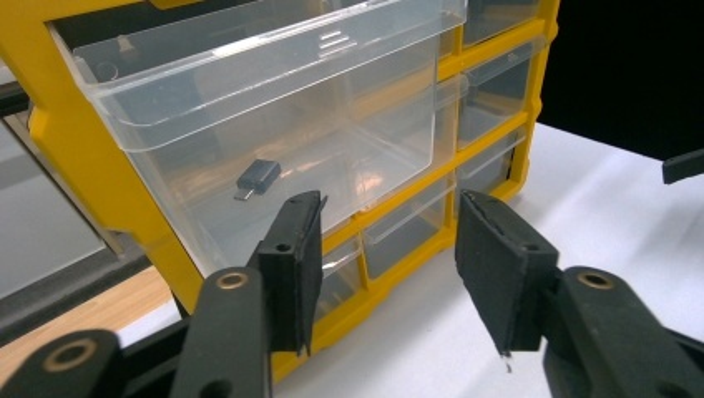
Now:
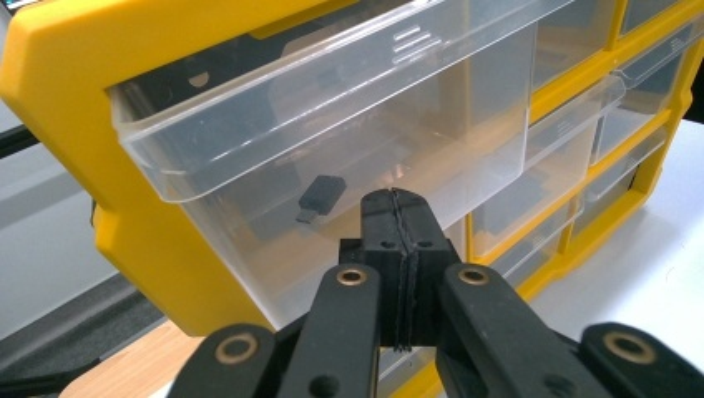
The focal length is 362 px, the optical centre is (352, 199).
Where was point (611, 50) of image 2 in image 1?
[458, 55]
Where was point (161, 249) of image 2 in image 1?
[81, 145]
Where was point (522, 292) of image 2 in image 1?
[413, 257]
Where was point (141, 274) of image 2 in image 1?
[64, 162]
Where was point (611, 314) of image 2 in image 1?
hidden
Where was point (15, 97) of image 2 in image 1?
out of view
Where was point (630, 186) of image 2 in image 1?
[507, 177]
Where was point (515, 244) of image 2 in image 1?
[396, 207]
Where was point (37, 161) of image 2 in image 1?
out of view
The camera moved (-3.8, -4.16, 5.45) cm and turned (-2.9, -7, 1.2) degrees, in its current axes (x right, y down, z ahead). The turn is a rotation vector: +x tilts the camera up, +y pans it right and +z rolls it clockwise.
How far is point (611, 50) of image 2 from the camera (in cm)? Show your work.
Match in image 1: (458, 55)
Lens distortion: small
With the camera's turn undone = (458, 55) rotated by (2.9, 7, -1.2) degrees = (508, 23)
Parallax in x = 508 - 611 = -103 px
Pixels from centre = 508 - 352 = 156 px
Depth = (focal length × move right - pixels from centre × move ahead) / parallax = (362 × (-3.8) - 156 × 5.45) / (-103) = (-1375.6 - 850.2) / (-103) = -2225.8 / (-103) = 21.6 cm
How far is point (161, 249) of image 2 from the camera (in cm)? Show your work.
Match in image 1: (81, 145)
Lens distortion: small
With the camera's turn undone = (81, 145) rotated by (2.9, 7, -1.2) degrees = (142, 136)
Parallax in y = 136 - 249 = -113 px
Pixels from centre = 136 - 199 = -63 px
Depth = (focal length × move down - pixels from centre × move ahead) / parallax = (362 × (-4.16) - (-63) × 5.45) / (-113) = (-1505.92 - (-343.35)) / (-113) = -1162.57 / (-113) = 10.3 cm
